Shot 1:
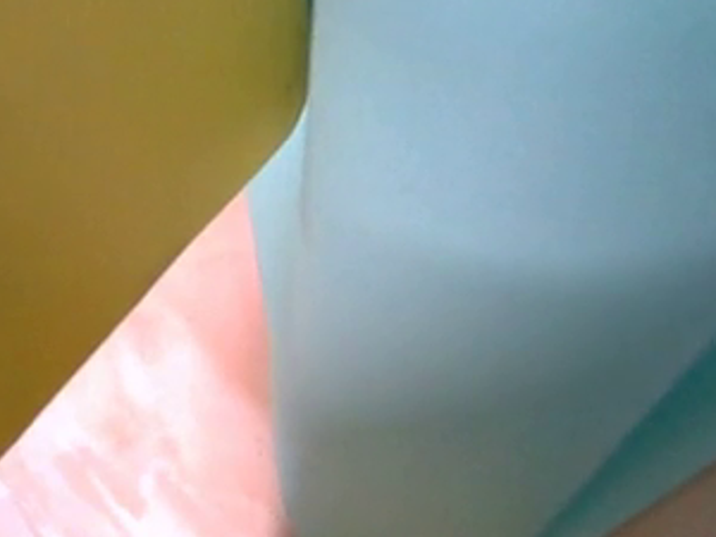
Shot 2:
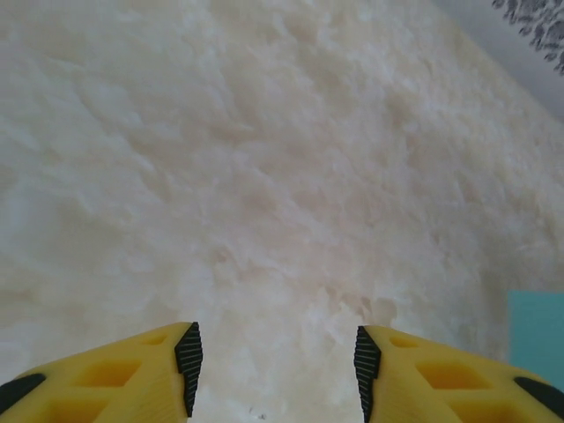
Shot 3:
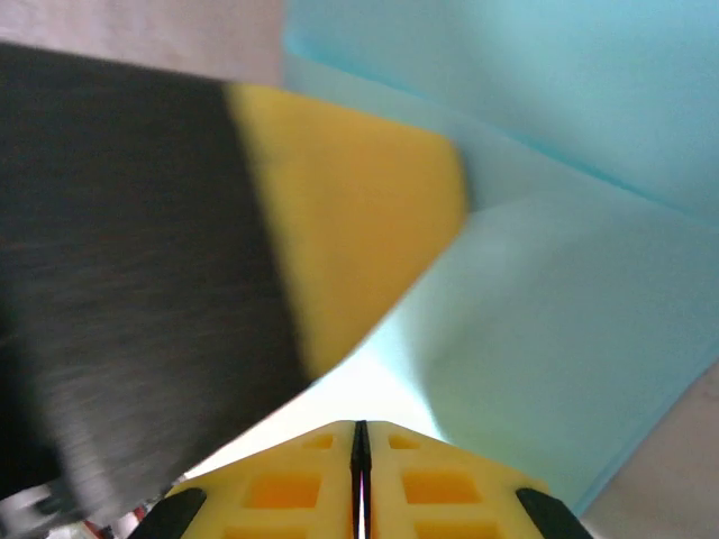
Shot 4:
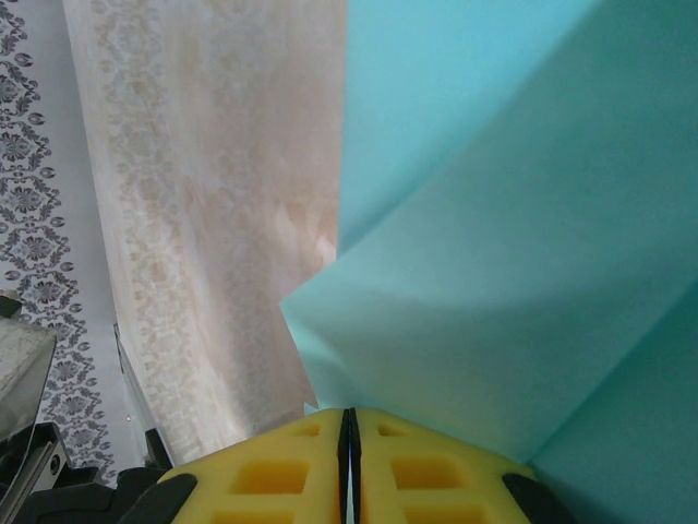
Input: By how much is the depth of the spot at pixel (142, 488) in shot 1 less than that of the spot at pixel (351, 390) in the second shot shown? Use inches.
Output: 6
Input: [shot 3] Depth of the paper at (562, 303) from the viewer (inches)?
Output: 3
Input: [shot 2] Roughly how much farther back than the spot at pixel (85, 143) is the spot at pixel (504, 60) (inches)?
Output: 12
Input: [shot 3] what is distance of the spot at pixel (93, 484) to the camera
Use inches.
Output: 2
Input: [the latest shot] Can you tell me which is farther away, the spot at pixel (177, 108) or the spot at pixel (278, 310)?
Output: spot at pixel (177, 108)
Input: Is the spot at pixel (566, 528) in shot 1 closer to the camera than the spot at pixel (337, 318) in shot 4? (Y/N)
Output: Y
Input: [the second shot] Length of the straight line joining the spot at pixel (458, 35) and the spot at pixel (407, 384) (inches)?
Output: 22
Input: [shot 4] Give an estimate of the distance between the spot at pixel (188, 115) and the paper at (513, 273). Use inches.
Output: 6
